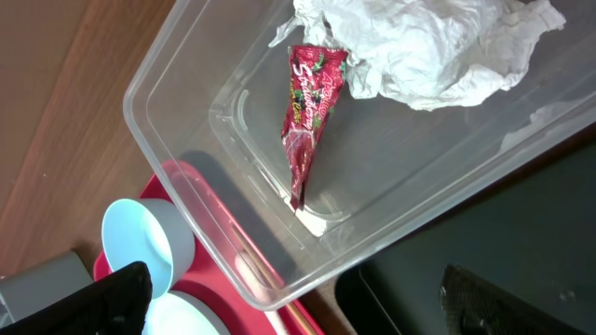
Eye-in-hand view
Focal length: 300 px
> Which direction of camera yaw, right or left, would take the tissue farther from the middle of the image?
Left
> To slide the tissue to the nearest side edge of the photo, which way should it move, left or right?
Right
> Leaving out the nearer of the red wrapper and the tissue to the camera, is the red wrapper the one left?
Yes
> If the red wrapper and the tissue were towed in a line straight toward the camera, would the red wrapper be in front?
No
